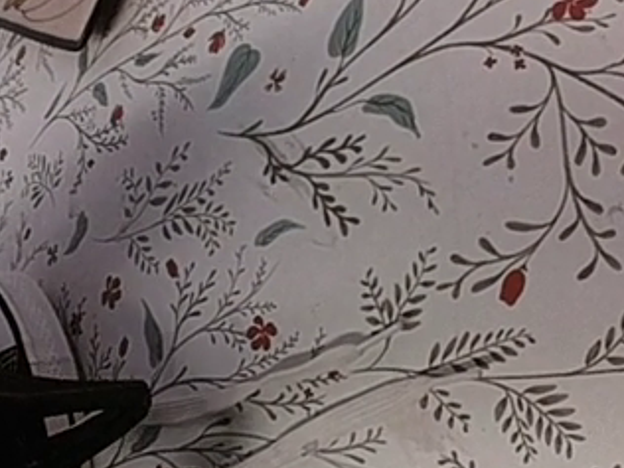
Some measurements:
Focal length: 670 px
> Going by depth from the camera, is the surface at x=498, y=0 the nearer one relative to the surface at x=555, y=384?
no
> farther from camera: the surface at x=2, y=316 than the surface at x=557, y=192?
yes
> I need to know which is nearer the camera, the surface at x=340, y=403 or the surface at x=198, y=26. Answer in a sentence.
The nearer to the camera, of the surface at x=340, y=403 and the surface at x=198, y=26, is the surface at x=340, y=403.
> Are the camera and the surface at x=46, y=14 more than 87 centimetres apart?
no
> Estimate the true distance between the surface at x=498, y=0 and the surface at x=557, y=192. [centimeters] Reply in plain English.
Straight-line distance, the surface at x=498, y=0 to the surface at x=557, y=192: 7.2 centimetres.
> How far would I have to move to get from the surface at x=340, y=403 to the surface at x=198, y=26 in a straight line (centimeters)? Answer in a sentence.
The distance separating the surface at x=340, y=403 and the surface at x=198, y=26 is roughly 19.3 centimetres.
